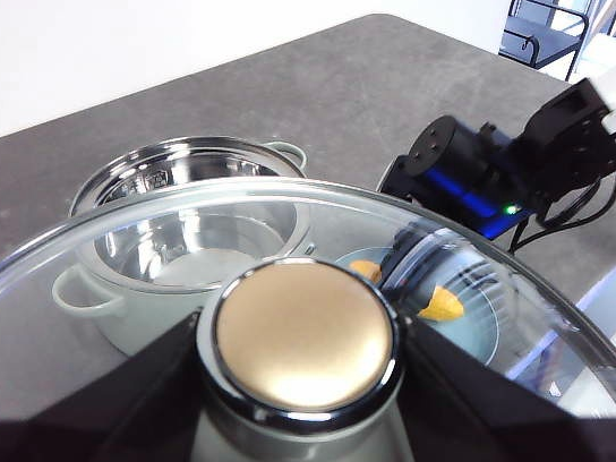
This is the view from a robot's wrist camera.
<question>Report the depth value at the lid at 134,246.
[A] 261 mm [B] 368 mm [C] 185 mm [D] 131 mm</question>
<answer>C</answer>
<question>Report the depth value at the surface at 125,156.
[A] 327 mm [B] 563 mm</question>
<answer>B</answer>
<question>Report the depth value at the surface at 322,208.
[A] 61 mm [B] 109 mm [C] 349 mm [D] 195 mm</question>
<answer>D</answer>
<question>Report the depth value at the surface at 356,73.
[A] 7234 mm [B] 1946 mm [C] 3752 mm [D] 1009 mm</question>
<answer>D</answer>
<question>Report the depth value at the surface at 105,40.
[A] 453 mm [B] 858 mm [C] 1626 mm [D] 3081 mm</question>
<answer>B</answer>
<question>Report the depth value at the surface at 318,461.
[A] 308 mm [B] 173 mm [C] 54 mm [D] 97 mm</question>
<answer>D</answer>
